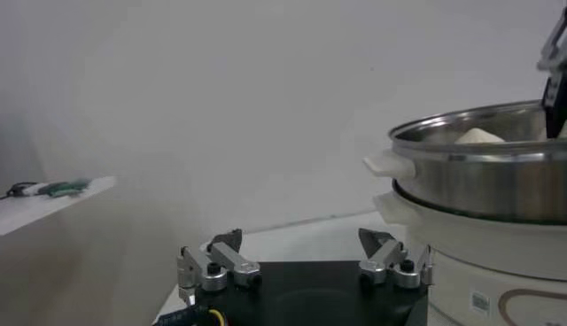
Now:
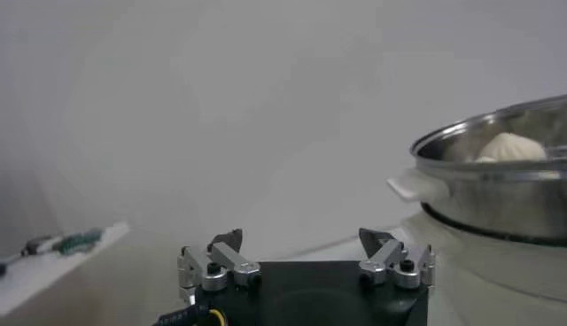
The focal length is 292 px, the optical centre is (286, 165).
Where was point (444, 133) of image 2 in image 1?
[423, 124]
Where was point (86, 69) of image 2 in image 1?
[84, 20]
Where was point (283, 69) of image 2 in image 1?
[281, 46]
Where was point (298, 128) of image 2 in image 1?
[289, 105]
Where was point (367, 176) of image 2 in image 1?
[349, 160]
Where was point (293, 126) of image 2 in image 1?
[285, 103]
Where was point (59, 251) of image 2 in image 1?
[46, 193]
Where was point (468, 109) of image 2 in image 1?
[451, 108]
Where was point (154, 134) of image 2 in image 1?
[148, 94]
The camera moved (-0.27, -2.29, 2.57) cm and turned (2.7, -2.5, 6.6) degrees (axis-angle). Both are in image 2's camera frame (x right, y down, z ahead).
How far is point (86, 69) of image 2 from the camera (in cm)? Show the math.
Same point in image 1: (84, 20)
Lens distortion: small
Corrected for the turn = (84, 20) rotated by (-2.7, 2.5, -6.6) degrees = (92, 63)
Disparity in x = 92 - 86 = 6 px, too small to triangulate
Depth by eye ≈ 59.8 cm
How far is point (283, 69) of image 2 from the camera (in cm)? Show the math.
Same point in image 1: (281, 46)
Lens distortion: small
Corrected for the turn = (281, 46) rotated by (-2.7, 2.5, -6.6) degrees = (281, 62)
Disparity in y = 62 - 69 = -7 px, too small to triangulate
Depth by eye ≈ 59.7 cm
